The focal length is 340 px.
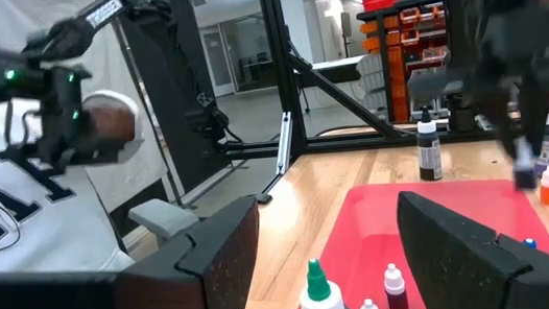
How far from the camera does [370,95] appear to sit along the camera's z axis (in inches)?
84.45

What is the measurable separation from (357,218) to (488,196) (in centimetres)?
18.1

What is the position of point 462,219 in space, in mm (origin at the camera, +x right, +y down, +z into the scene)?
(46, 16, 80)

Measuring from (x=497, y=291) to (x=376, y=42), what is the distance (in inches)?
85.36

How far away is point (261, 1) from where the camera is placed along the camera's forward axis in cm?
64.7

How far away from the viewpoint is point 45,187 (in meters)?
0.431

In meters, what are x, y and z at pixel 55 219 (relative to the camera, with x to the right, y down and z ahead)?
(-0.272, 0.081, 0.440)

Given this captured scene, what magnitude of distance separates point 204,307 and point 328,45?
379.2cm

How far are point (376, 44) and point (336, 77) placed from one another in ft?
1.188

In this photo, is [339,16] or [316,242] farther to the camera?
[339,16]

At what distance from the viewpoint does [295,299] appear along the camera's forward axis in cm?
36.0

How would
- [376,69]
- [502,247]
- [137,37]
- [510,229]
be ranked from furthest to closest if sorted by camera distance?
1. [376,69]
2. [137,37]
3. [510,229]
4. [502,247]

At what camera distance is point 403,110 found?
2.052 meters

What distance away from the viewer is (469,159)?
0.568 metres

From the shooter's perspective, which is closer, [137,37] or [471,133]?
[471,133]

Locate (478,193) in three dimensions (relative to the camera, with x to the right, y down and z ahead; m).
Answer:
(0.279, 0.054, 0.441)

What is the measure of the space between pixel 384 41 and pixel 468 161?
5.147 ft

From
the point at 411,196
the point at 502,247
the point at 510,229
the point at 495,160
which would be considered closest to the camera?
the point at 502,247

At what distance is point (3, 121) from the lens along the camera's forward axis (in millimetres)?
420

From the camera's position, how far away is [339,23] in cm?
350.6

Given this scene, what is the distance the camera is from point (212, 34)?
384.3cm

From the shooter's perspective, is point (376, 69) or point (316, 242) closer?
point (316, 242)

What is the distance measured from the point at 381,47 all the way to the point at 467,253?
82.55 inches
